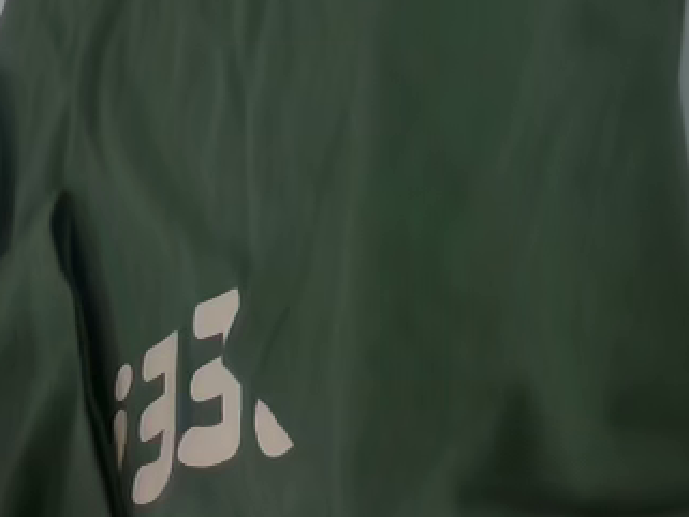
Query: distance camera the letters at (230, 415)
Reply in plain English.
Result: Looks like 38.9 centimeters.
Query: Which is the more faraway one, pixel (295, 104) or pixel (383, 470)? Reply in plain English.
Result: pixel (295, 104)
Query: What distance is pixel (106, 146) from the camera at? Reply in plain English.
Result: That's 52.4 centimeters.
